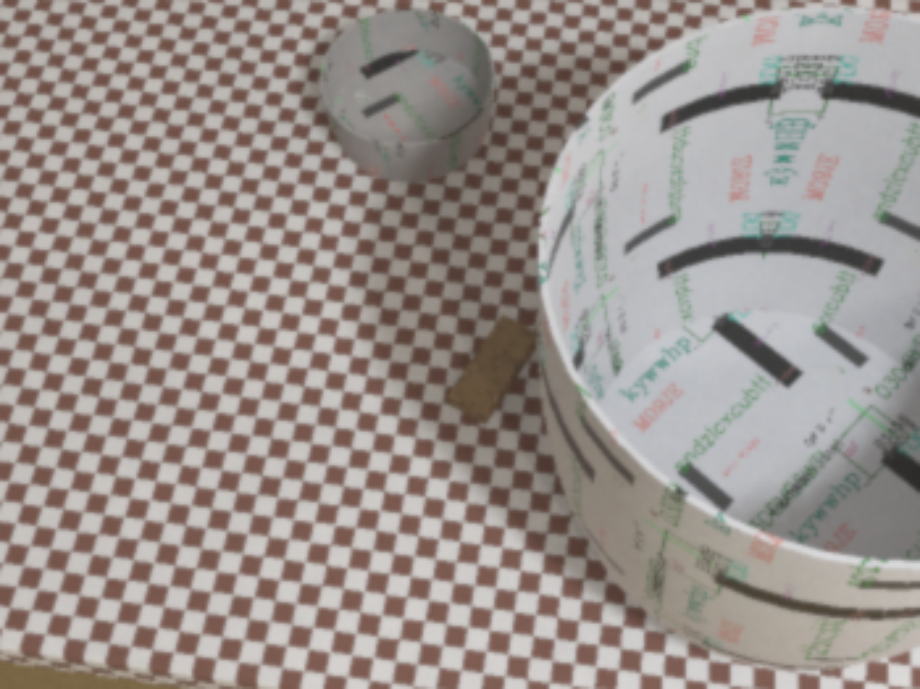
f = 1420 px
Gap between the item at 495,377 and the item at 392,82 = 4.1 inches
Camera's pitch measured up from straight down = 28 deg
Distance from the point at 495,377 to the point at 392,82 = 8.4 inches
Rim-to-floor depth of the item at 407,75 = 1.3 inches
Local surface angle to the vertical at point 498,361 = 89 deg
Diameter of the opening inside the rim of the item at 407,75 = 3.9 inches
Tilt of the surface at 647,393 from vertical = 90 deg
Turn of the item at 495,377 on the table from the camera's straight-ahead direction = 35 deg
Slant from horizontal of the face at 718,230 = 80 deg
